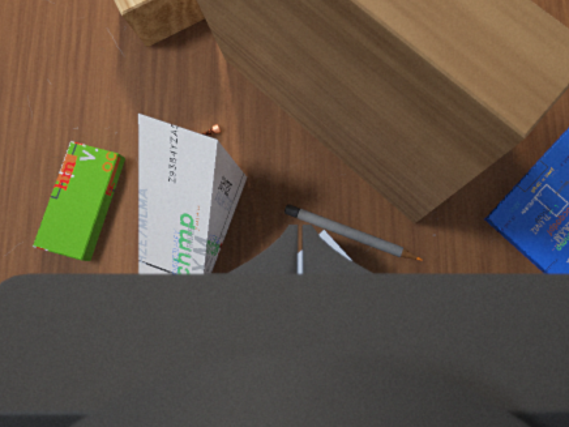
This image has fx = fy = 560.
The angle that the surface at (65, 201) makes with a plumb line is 90 deg.
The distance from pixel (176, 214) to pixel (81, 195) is 9 cm.
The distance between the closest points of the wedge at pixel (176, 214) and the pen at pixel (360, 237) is 3 cm.
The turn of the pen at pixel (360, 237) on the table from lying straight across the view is 21 deg.
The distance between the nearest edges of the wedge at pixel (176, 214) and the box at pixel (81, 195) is 4 cm.
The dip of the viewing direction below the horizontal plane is 81 deg.
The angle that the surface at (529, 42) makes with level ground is 0 deg.
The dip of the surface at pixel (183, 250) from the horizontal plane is 49 deg.
